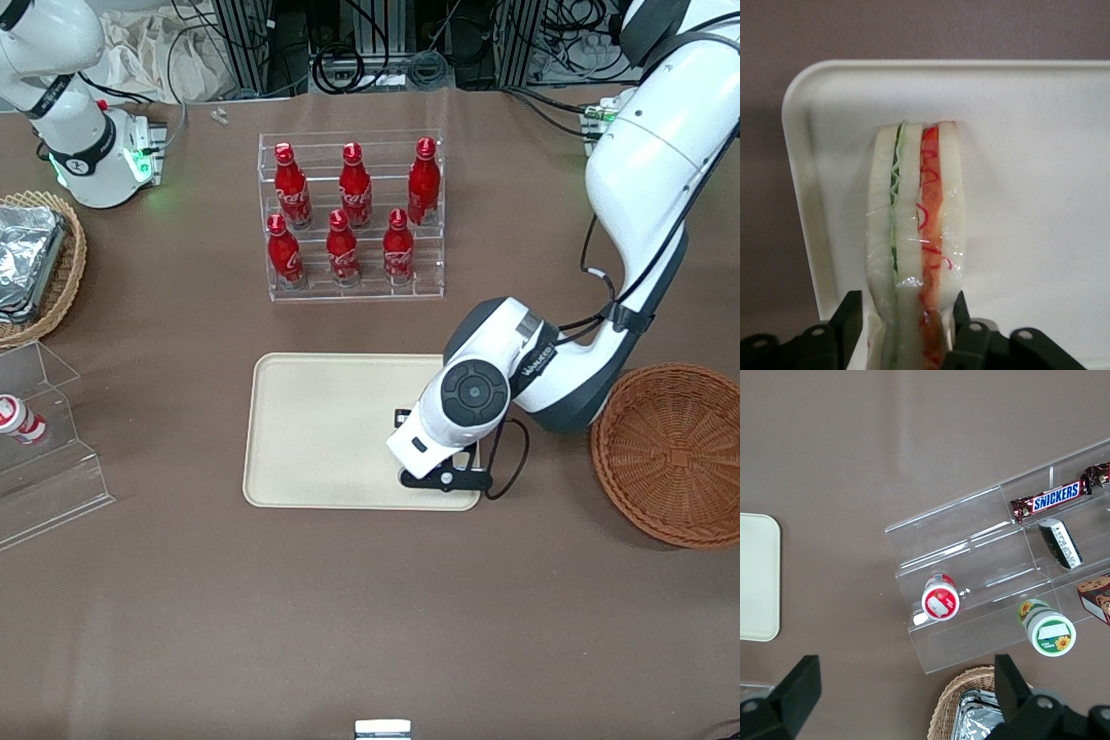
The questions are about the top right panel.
Is point (x=795, y=278) more remote from the camera than the wrapped sandwich near (x=914, y=232)? Return a boolean.
true
Is point (x=943, y=125) more remote from the camera than point (x=746, y=165)? Return a boolean.
false
Is point (x=769, y=316) more remote from the camera than point (x=1076, y=33)? Return a boolean.
true
At what distance from the camera does point (x=779, y=97) appear in millimetres?
190
